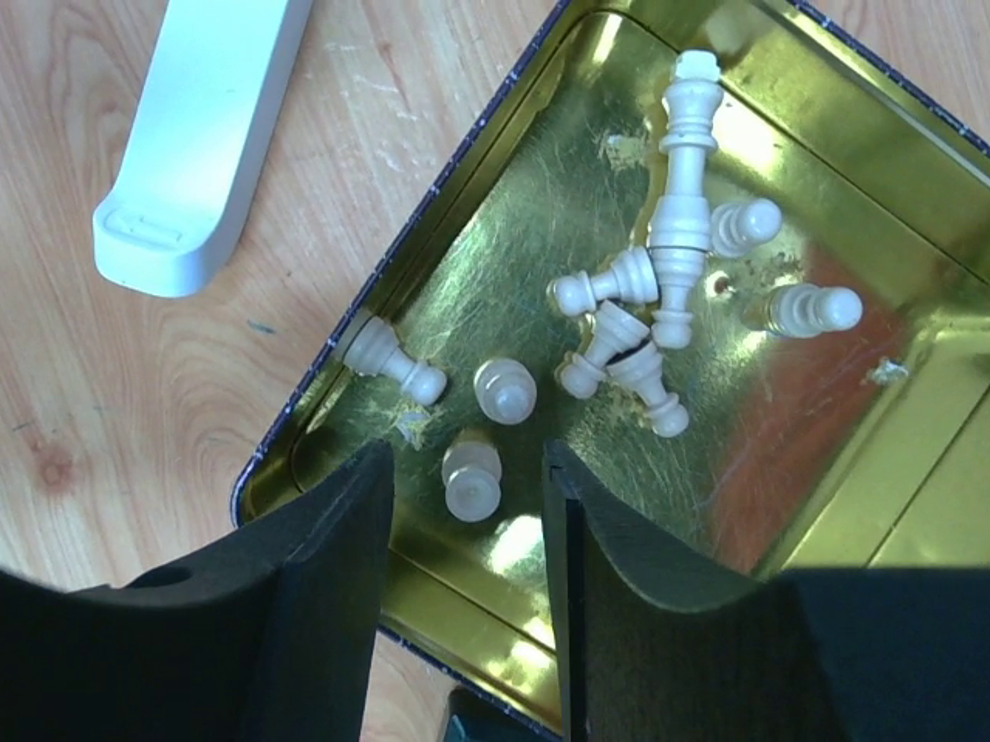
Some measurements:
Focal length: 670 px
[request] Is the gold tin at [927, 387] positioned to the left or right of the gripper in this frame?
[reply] The lateral correction needed for the gold tin at [927, 387] is to the right.
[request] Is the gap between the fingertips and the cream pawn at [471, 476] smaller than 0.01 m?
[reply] no
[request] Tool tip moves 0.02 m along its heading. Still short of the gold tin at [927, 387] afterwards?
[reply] yes
